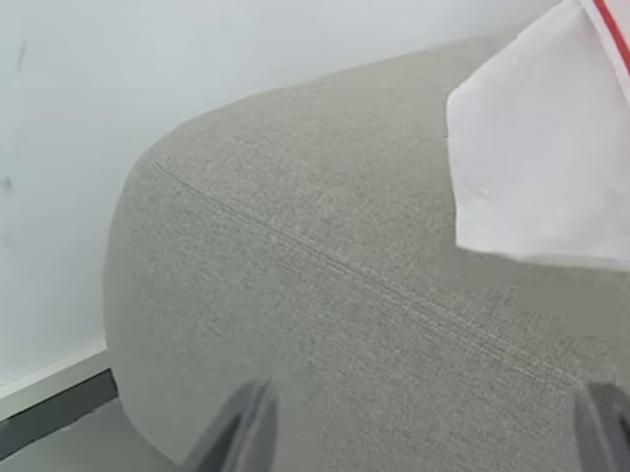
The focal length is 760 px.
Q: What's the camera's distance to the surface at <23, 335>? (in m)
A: About 0.679 meters.
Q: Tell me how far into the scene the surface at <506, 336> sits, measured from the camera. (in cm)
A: About 37.5 centimeters.
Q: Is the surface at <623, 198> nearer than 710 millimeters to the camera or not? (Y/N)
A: Y.
